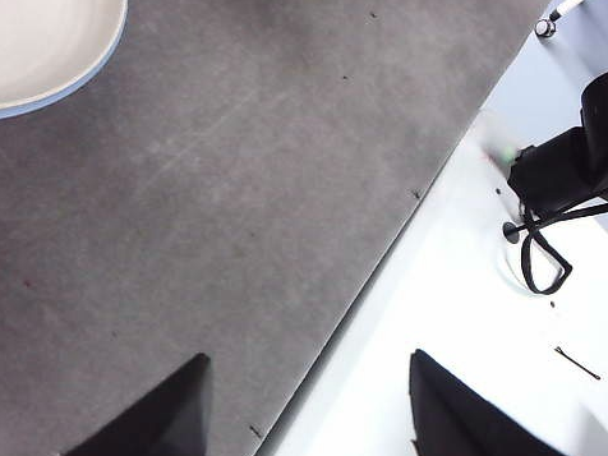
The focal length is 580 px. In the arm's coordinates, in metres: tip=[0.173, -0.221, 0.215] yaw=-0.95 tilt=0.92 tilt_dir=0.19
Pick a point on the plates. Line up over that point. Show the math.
Plates: pixel (3, 12)
Going straight down, the gripper lands at: (117, 450)
Offset right in the picture ≈ -0.093 m
Offset up in the picture ≈ 0.205 m
Picture right, in the arm's axes = (cos(yaw), sin(yaw)) = (cos(-0.95), sin(-0.95)) = (0.582, -0.813)
Picture up, in the arm's axes = (-sin(yaw), cos(yaw)) = (0.813, 0.582)
Move = offset right × picture right + offset up × picture up = -0.093 × (0.582, -0.813) + 0.205 × (0.813, 0.582) = (0.113, 0.195) m
New position = tip + move = (0.173, -0.221) + (0.113, 0.195) = (0.286, -0.026) m
Distance to move = √(0.113² + 0.195²) = 0.225 m
Lined up already (within 0.02 m)? 0.225 ≥ 0.02, so no
